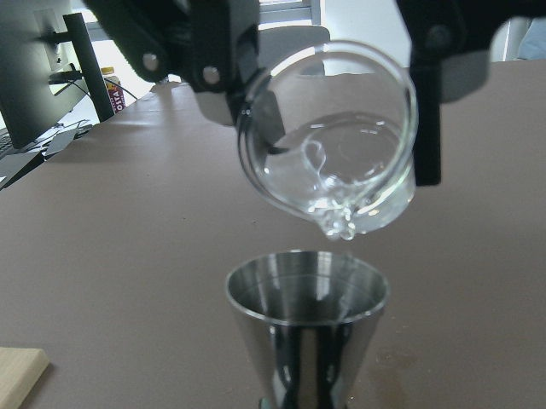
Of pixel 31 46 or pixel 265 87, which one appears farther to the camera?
pixel 31 46

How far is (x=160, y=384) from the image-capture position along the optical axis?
302 millimetres

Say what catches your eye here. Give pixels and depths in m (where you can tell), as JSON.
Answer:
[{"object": "steel jigger", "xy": [307, 327], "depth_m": 0.099}, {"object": "clear glass cup", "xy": [328, 144]}]

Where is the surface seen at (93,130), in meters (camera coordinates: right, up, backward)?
(-0.402, 0.170, -0.886)

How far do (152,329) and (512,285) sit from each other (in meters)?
0.324

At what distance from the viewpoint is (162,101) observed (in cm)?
105.4

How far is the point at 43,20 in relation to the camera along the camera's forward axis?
0.859 m

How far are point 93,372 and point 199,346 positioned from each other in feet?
0.280

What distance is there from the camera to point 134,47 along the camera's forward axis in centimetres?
11.9

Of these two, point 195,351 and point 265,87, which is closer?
point 265,87

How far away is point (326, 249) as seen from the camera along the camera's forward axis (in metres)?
0.429

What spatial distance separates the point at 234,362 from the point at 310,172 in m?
0.240

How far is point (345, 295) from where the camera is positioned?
0.131m

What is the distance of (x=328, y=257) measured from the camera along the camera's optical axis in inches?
5.30

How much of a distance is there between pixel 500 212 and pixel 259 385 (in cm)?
34.1

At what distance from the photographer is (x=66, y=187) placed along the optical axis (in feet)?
2.082

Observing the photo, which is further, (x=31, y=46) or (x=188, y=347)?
(x=31, y=46)

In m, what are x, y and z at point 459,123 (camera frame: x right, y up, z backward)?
(0.332, 0.150, -0.709)
